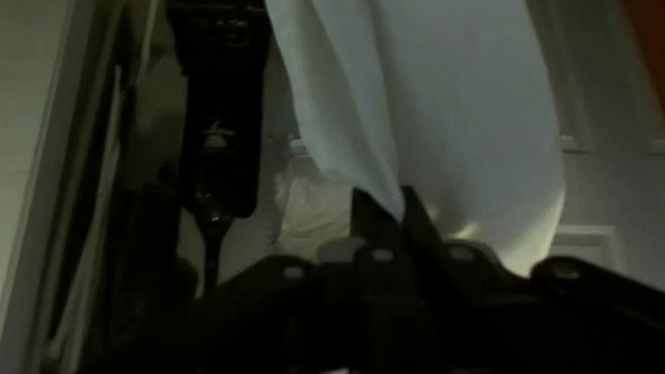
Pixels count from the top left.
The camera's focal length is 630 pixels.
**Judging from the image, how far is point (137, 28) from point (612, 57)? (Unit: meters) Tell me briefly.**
Around 1.46 m, point to point.

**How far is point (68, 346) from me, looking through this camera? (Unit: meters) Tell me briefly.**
The camera is 1.44 m from point (68, 346).

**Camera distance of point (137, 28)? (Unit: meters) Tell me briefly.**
It's roughly 2.10 m from the lens.

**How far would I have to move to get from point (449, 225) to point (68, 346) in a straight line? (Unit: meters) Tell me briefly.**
Approximately 1.46 m.

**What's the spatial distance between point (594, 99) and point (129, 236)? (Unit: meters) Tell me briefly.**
I get 1.10 m.

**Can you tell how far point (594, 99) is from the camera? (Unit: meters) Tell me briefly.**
About 1.49 m from the camera.

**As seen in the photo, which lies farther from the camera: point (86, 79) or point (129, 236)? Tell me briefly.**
Point (86, 79) is further away.

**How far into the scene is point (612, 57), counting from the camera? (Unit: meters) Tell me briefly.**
Roughly 1.55 m from the viewpoint.

